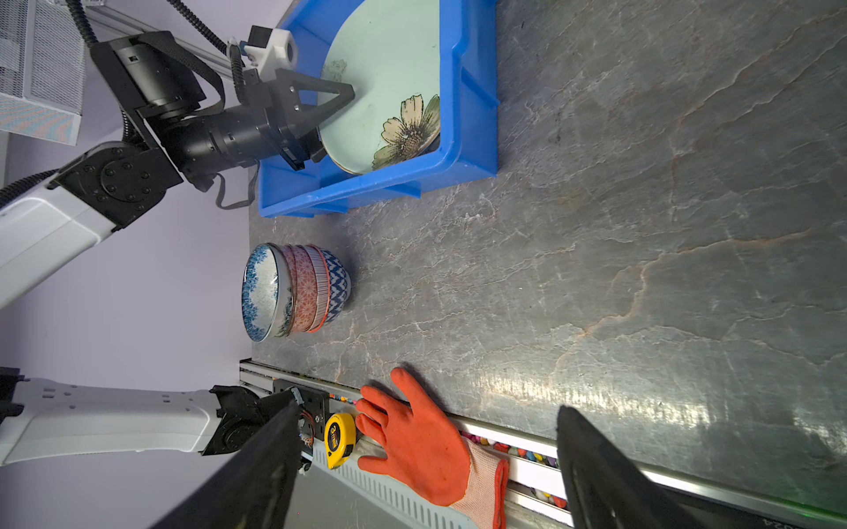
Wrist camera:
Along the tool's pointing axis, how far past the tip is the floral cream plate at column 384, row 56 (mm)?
344
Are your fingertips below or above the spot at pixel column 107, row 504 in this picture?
above
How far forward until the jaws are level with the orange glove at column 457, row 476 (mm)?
116
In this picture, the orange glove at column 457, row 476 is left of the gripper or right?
right
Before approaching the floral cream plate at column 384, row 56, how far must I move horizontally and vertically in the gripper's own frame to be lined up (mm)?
left 48, up 125
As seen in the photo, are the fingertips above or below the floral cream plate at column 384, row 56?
below
